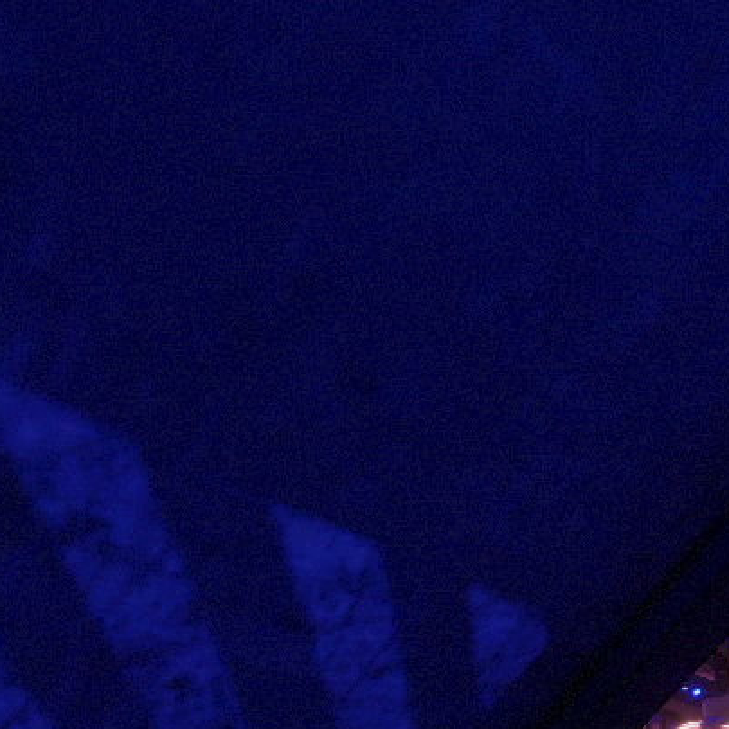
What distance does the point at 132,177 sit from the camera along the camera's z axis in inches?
25.6

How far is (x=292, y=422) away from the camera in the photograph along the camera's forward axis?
31.5 inches

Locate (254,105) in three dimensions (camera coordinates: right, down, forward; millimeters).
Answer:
(-125, -280, 673)

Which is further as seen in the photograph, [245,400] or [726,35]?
[726,35]

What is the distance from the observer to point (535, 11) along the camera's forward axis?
75 cm

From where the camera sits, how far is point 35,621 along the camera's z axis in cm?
76

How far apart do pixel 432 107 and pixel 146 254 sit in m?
0.38

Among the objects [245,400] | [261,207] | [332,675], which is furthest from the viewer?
[332,675]

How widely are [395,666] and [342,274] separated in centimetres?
72

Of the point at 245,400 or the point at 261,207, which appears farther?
the point at 245,400

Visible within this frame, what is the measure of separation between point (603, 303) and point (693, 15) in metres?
0.35

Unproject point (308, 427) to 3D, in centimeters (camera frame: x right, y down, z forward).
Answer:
(-8, 9, 81)

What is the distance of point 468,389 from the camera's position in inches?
34.5

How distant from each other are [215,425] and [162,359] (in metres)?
0.11

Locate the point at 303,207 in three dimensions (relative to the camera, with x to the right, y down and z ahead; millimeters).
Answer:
(-78, -182, 722)

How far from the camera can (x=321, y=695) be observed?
3.20 ft

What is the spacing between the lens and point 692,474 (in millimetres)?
1082

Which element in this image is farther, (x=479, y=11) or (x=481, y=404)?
(x=481, y=404)

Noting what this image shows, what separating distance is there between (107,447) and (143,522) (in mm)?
127

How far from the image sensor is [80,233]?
2.12 feet

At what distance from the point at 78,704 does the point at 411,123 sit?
98 cm

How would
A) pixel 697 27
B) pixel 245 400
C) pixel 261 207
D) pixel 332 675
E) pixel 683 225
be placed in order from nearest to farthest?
pixel 261 207, pixel 245 400, pixel 697 27, pixel 683 225, pixel 332 675

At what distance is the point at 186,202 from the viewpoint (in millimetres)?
676
